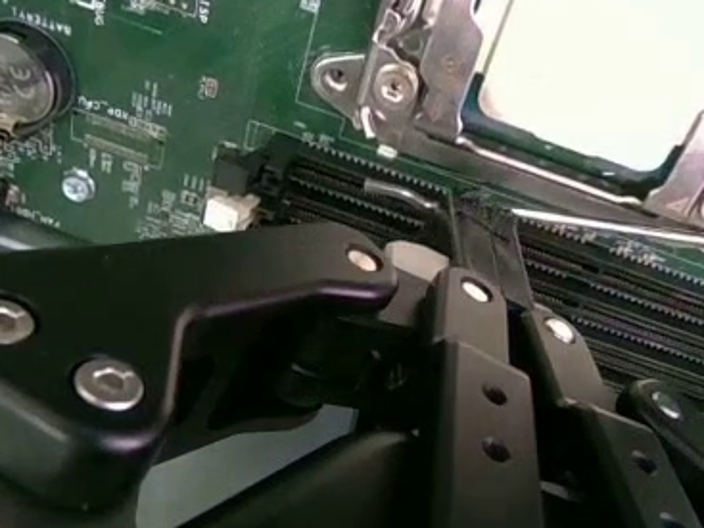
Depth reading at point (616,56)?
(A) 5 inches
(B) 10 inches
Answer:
A
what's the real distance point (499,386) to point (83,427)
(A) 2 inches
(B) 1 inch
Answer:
A
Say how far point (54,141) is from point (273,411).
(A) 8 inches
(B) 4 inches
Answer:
B
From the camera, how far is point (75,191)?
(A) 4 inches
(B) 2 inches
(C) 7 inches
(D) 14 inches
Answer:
C
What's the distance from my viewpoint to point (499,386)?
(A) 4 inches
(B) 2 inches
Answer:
A
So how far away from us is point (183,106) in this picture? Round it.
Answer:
7 inches
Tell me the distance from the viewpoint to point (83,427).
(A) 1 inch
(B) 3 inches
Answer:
B
